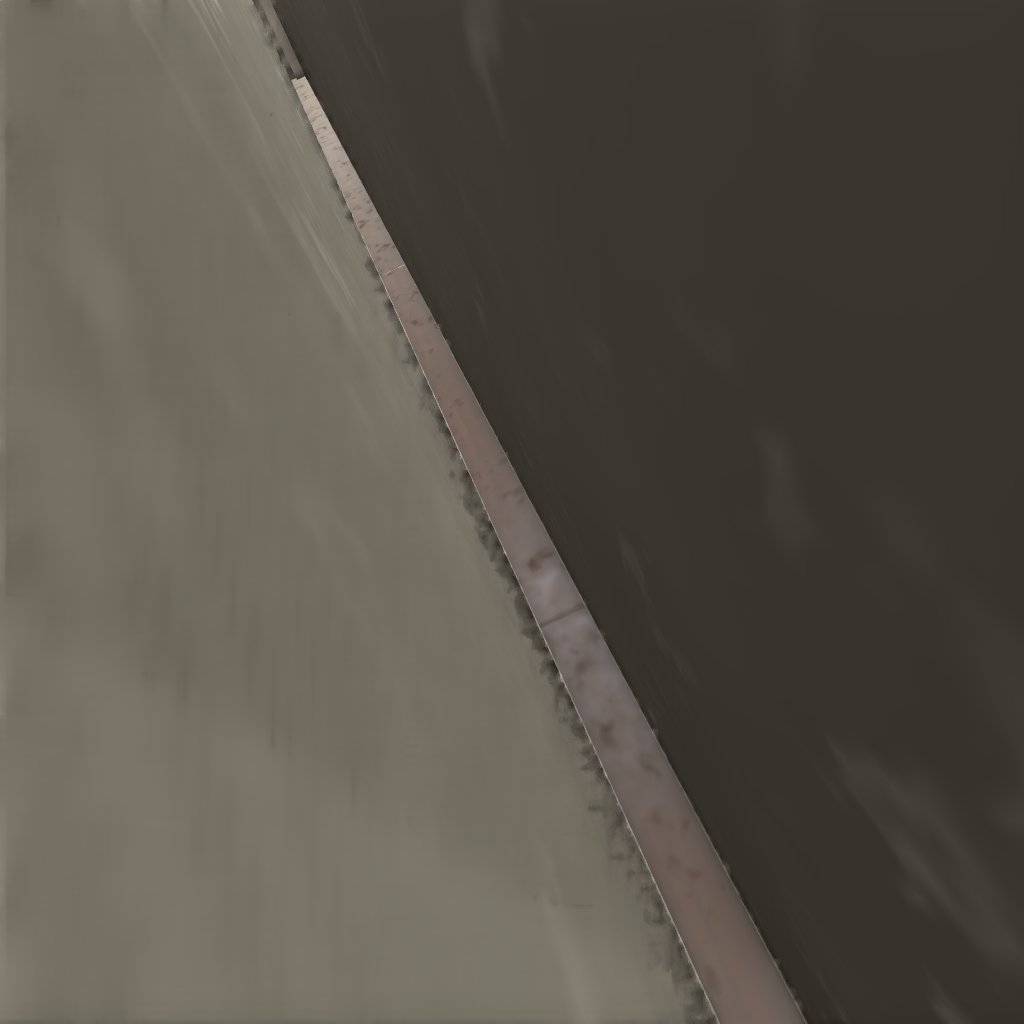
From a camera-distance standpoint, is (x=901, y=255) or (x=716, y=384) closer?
(x=901, y=255)

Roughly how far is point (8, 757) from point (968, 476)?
9.3 cm

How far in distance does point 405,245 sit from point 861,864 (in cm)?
118.1

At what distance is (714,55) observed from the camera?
7.9cm

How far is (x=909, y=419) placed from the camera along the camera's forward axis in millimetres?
76

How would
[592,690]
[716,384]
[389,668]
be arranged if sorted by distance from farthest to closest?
[592,690], [716,384], [389,668]

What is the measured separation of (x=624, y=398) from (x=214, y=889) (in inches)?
7.08

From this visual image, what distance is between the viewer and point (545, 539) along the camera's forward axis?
95.2 cm

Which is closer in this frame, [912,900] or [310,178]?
[912,900]

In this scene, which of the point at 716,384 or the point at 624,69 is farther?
the point at 716,384

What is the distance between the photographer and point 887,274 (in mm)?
68

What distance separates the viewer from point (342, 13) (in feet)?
1.433

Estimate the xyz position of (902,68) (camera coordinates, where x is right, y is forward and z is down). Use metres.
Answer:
(0.038, 0.056, -0.044)

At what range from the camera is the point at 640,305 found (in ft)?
0.473

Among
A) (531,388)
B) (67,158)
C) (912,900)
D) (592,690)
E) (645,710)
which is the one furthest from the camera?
(592,690)

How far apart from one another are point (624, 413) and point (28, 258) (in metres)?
0.176

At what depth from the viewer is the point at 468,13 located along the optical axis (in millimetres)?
167

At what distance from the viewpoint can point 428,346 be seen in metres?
1.353

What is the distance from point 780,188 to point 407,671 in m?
0.091

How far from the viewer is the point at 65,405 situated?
0.042 meters

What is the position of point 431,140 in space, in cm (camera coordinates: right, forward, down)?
(-4.6, 32.0, -21.0)

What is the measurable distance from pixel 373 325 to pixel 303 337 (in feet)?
0.935

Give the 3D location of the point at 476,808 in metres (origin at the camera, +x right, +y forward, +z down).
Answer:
(-0.006, 0.096, 0.050)
